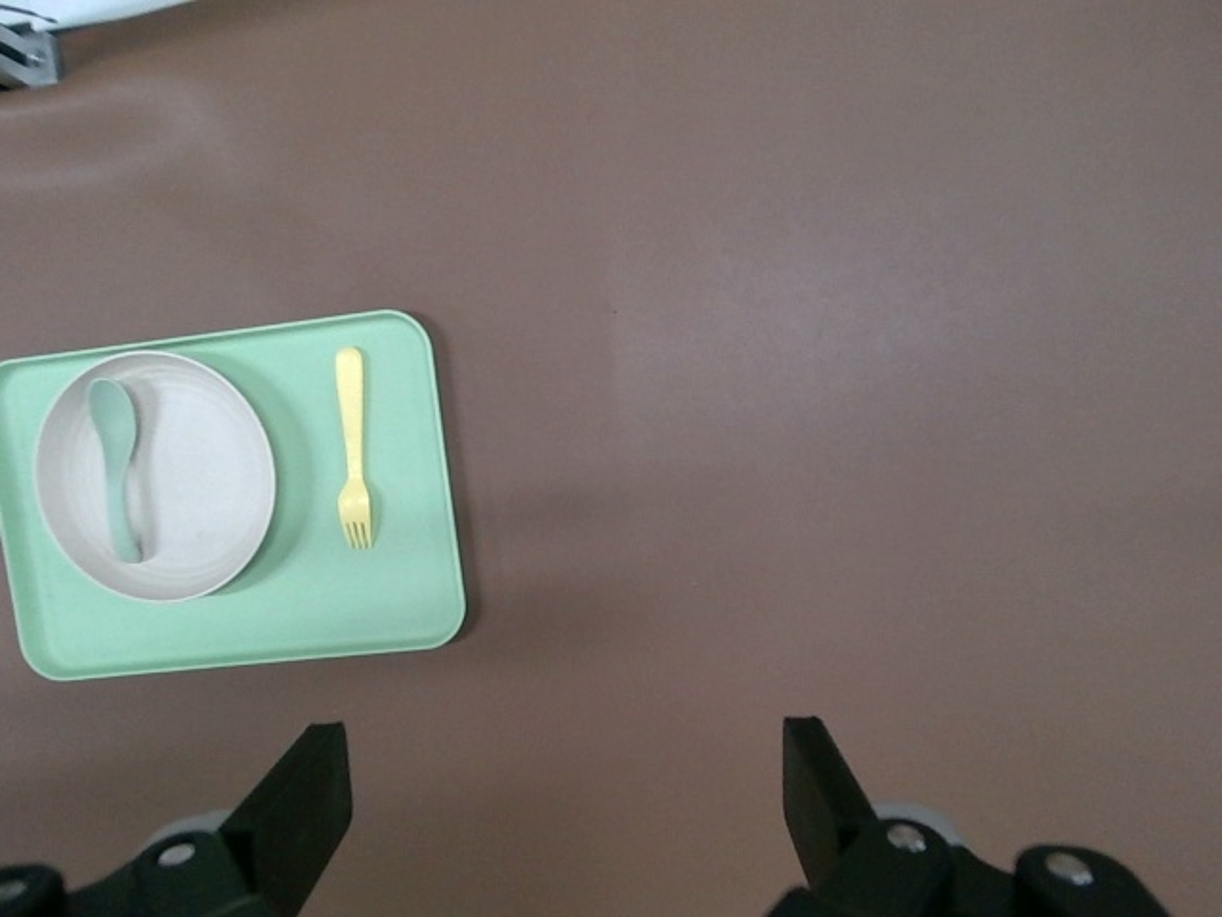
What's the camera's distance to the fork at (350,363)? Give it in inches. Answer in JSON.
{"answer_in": 22.6}
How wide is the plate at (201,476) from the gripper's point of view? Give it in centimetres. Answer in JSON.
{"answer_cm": 18.8}
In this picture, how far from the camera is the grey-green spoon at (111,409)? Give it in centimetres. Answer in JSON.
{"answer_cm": 58.3}
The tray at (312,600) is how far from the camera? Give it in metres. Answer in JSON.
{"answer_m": 0.594}
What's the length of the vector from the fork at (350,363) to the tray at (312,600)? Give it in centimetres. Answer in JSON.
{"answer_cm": 19.3}
